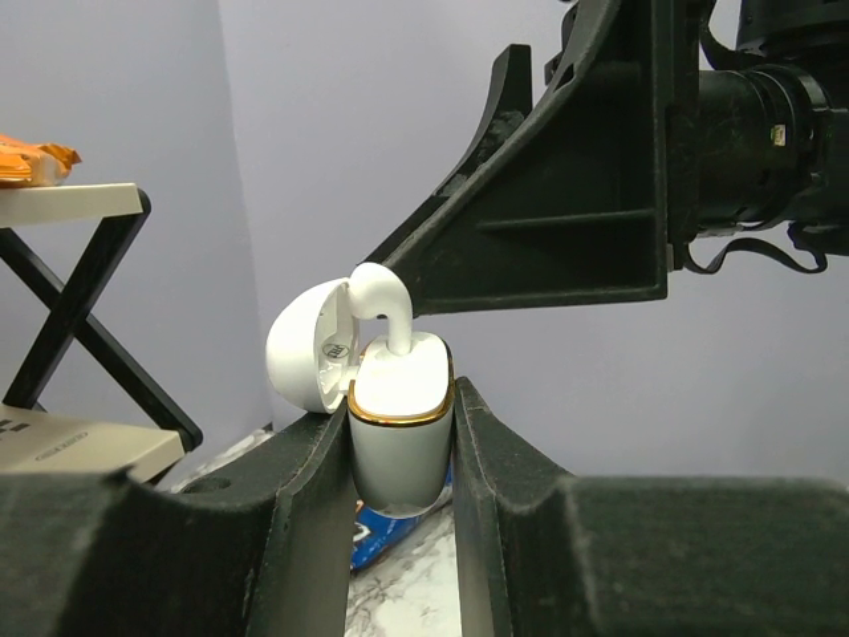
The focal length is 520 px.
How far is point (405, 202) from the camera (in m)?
0.74
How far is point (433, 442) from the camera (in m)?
0.10
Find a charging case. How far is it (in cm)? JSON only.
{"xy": [399, 394], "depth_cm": 10.8}
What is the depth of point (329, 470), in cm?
9.8
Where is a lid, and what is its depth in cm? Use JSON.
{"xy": [311, 345], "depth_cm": 10.1}
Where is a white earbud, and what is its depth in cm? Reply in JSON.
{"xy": [378, 292], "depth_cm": 13.0}
